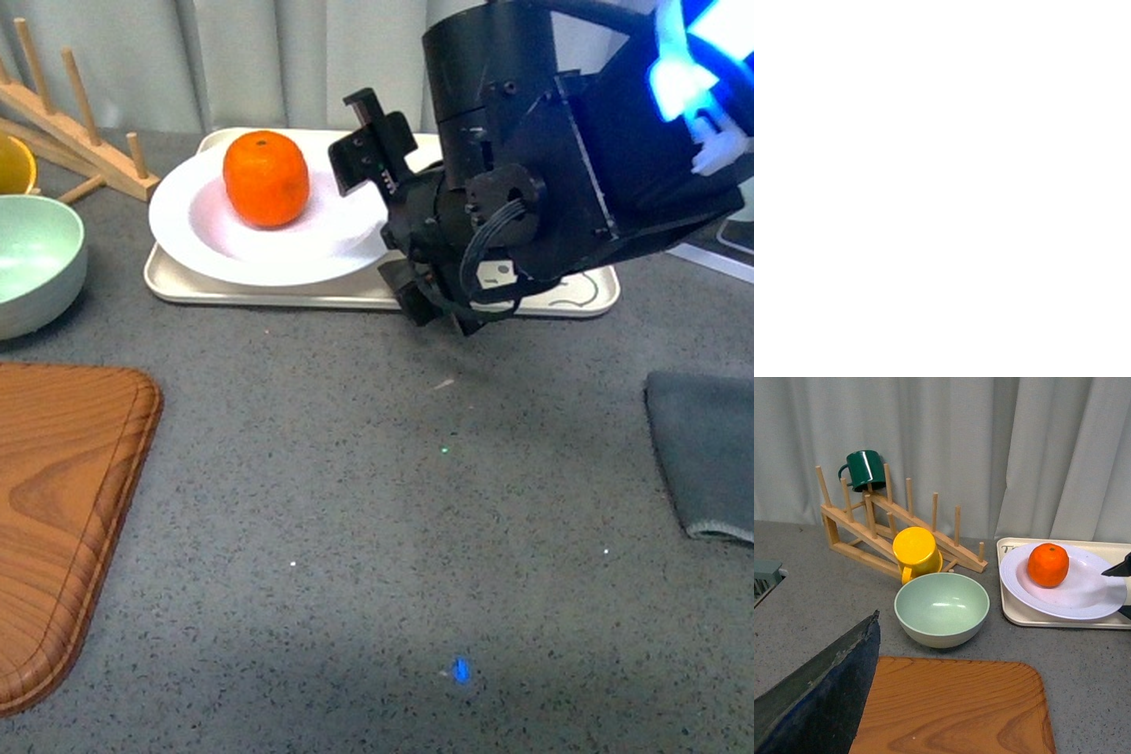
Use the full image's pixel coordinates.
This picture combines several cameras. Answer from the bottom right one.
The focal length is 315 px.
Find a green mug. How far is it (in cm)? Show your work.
Location: (866, 466)
Endpoints: (858, 451), (863, 490)
Apparent size = sqrt((863 - 858)**2 + (490 - 451)**2) = 39 px
Actual size ~ 8.0 cm
Distance from the camera = focal length * actual size / apparent size = 315 * 8.0 / 39 = 64.6 cm
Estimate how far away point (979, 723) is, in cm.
36.0
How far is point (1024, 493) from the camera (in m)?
0.676
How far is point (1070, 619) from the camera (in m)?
0.518
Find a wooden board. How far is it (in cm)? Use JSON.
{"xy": [956, 708], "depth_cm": 37.5}
